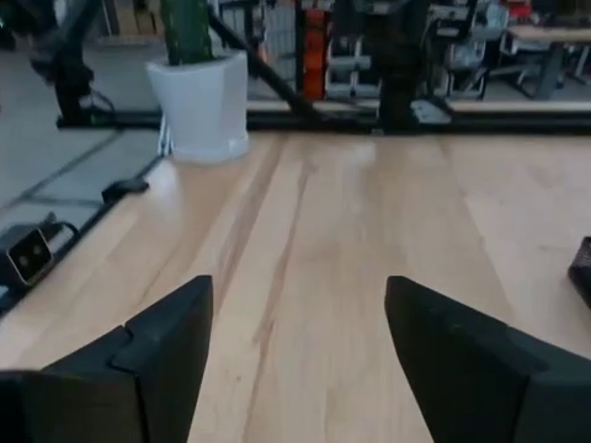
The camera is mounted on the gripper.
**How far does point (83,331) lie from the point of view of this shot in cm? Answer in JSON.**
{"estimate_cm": 30.8}

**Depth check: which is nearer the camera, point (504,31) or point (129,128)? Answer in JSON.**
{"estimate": "point (129,128)"}

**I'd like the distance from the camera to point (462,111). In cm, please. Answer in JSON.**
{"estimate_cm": 70.9}

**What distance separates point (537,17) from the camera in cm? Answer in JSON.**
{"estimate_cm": 214.2}

